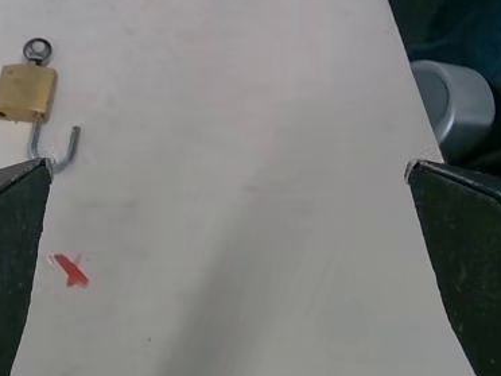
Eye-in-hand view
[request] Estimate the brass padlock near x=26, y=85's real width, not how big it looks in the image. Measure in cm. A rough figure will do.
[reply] 2 centimetres
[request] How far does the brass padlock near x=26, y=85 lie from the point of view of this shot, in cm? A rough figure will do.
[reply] 22 centimetres
